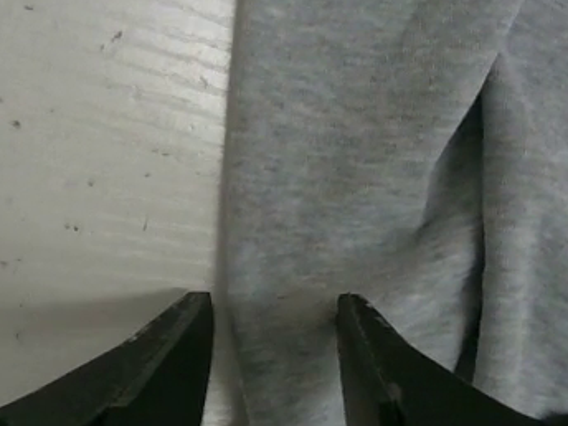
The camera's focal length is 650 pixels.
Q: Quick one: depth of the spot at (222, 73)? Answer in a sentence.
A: The range from the camera to the spot at (222, 73) is 148 millimeters.
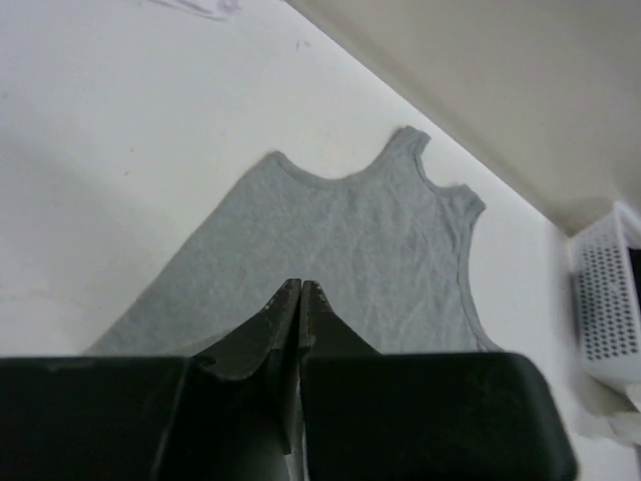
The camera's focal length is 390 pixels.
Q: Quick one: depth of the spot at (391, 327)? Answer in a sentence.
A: The range from the camera to the spot at (391, 327) is 447 millimeters.
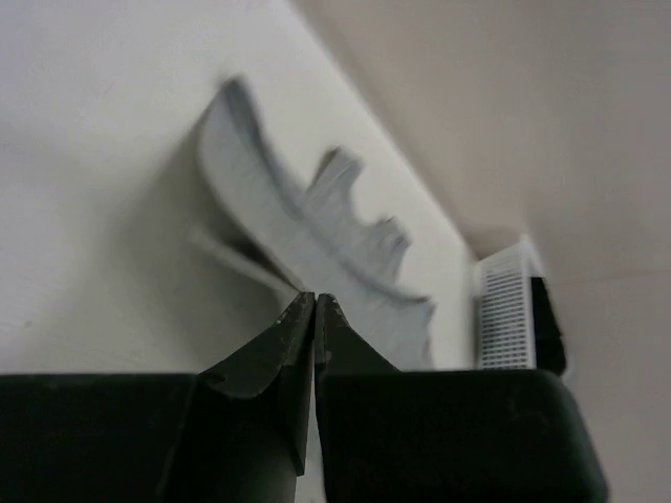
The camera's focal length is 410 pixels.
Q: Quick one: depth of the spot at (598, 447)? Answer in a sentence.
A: The range from the camera to the spot at (598, 447) is 756 millimeters.
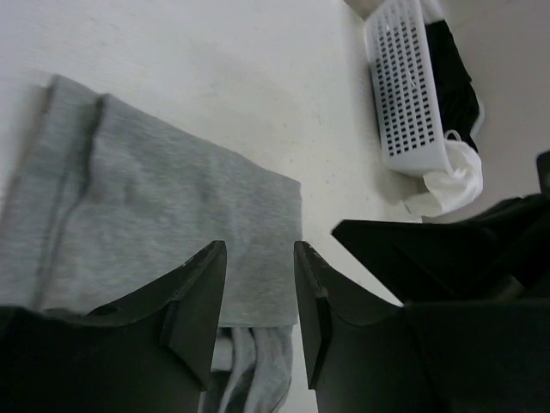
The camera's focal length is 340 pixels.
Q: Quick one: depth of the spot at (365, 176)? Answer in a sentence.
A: The range from the camera to the spot at (365, 176) is 507 millimeters.
